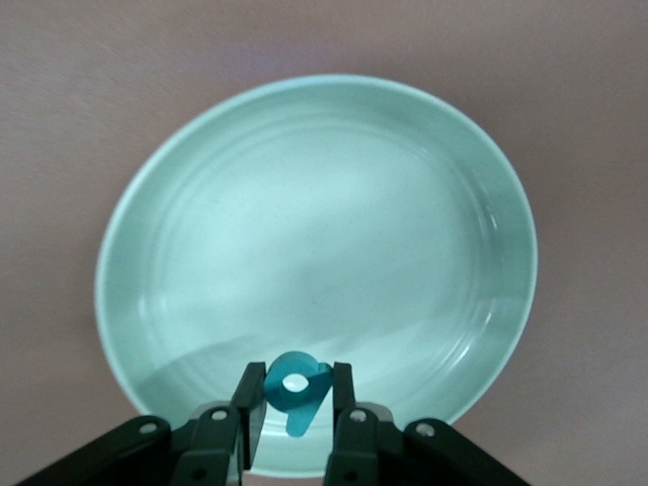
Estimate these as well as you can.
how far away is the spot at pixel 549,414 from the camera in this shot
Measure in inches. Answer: Looks like 10.4 inches.
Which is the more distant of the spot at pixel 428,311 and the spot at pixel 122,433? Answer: My answer is the spot at pixel 428,311.
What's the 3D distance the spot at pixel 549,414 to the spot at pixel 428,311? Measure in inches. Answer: It comes to 5.3 inches.
